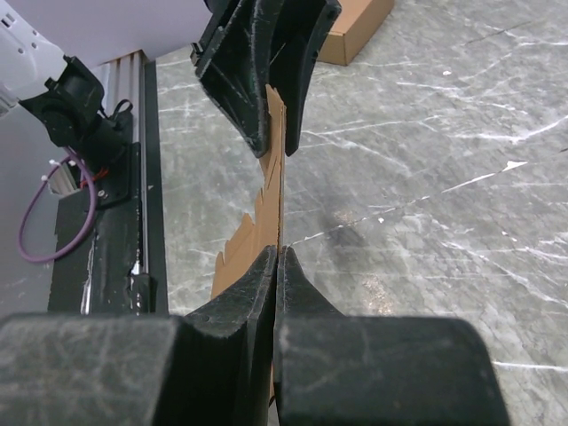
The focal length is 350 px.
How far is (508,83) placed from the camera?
1.488ft

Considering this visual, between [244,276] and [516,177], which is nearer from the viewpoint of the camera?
[244,276]

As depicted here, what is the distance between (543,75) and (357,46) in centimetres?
25.6

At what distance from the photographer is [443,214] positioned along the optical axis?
0.374 metres

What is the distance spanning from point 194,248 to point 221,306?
0.352 metres

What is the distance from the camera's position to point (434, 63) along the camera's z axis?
0.505m

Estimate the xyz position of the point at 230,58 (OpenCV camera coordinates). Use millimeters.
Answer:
(-46, -117, 265)

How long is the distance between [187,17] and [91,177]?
0.382 m

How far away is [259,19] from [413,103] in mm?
308

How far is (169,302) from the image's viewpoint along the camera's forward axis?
15.33 inches

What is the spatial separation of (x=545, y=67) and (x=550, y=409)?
0.412 metres

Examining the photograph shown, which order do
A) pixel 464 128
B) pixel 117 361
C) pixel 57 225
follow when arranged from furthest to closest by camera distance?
pixel 57 225 → pixel 464 128 → pixel 117 361

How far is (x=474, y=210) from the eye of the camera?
0.369 m

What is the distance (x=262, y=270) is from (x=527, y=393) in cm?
28.6

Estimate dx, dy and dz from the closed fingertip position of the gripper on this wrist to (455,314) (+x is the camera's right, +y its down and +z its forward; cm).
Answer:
(15.7, 7.6, 16.9)

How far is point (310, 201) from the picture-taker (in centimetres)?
42.1

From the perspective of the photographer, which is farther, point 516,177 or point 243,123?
point 516,177

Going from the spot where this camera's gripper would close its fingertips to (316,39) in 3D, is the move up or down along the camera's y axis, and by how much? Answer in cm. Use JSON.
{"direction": "up", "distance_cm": 15.3}

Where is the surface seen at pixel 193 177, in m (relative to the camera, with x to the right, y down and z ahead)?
(-0.135, -0.047, 0.488)

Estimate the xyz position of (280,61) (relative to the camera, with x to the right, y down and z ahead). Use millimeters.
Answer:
(-9, -122, 285)

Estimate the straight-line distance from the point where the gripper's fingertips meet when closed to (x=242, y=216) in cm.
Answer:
28.6

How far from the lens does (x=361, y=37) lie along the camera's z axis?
0.546m

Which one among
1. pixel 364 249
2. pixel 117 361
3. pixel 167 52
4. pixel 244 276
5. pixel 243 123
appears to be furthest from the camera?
pixel 167 52

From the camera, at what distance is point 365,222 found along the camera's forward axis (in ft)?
1.280

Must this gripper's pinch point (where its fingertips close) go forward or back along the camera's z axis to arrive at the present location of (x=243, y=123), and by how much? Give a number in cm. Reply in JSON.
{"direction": "forward", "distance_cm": 13.2}

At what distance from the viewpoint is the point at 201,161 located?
1.643 feet

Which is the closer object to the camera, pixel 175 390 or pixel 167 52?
pixel 175 390
